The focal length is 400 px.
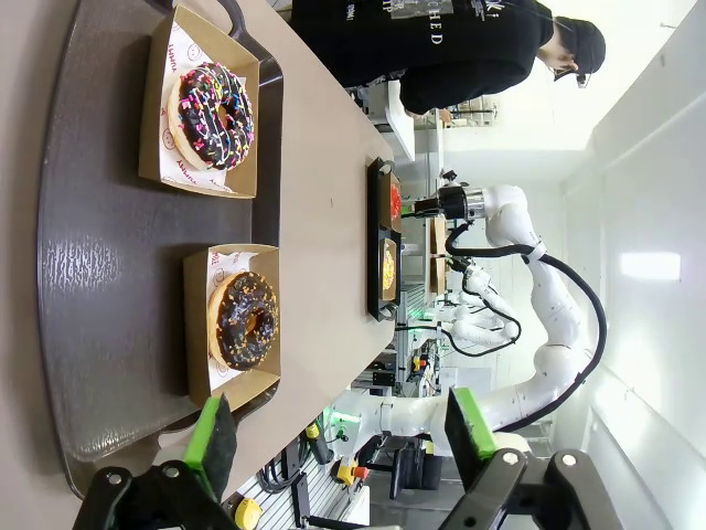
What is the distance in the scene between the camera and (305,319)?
571 millimetres

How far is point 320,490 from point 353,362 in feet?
1.636

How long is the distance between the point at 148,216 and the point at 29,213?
0.360 ft

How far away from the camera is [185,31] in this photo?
273 mm

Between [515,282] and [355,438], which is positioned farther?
[515,282]

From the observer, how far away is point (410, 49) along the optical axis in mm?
850

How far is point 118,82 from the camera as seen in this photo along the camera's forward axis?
233 millimetres

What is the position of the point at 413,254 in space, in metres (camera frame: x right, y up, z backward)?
(0.447, 0.117, -2.939)

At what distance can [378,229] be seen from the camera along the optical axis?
35.35 inches

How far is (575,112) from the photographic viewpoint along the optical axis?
12.850ft

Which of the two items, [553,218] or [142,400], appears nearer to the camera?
[142,400]

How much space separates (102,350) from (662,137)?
11.233 feet

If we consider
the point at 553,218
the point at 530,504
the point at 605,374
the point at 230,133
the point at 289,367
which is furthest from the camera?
the point at 553,218

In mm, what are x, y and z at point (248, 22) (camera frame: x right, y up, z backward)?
(-122, 290, -396)

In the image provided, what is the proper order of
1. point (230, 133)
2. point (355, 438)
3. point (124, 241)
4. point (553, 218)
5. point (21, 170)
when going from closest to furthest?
1. point (21, 170)
2. point (124, 241)
3. point (230, 133)
4. point (355, 438)
5. point (553, 218)

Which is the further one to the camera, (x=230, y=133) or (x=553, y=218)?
(x=553, y=218)

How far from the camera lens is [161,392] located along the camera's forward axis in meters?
0.286

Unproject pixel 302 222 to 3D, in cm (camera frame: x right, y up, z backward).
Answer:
(-7.1, 6.8, -56.3)

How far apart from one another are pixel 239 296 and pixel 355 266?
48.1 cm

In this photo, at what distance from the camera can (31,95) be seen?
15.8 centimetres

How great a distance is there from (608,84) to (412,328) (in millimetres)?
3304

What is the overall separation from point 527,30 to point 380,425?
3.677 ft

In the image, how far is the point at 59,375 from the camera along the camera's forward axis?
195 millimetres
